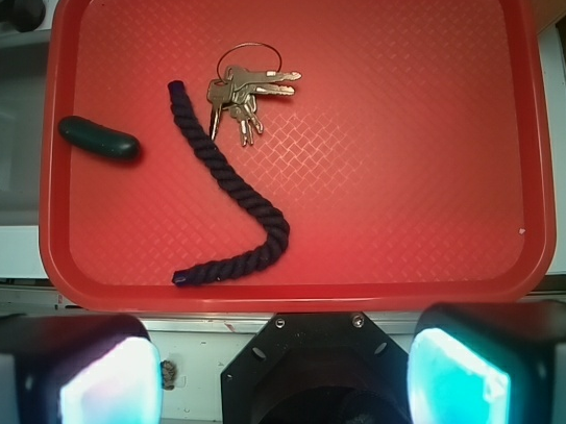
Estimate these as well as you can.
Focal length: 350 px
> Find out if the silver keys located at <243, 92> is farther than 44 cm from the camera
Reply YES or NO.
NO
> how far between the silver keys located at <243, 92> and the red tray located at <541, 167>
25.3 cm
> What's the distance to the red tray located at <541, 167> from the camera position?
27.3 cm
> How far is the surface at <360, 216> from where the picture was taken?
28.3 cm
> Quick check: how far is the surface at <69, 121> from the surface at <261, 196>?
17.3 cm
